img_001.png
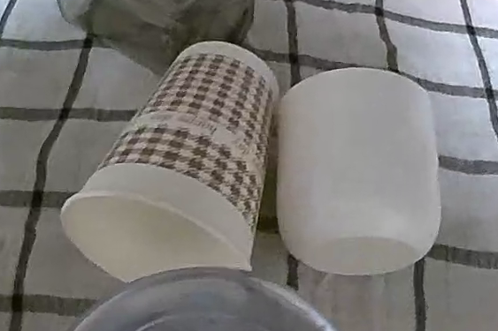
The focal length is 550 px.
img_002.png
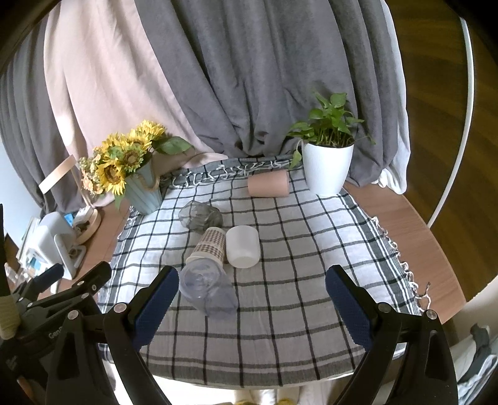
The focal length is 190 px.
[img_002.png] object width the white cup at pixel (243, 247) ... 6.4cm
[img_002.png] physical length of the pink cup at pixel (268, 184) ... 10.8cm
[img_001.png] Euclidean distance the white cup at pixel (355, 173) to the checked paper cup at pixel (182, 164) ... 6.1cm
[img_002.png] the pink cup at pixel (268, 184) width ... 6.6cm
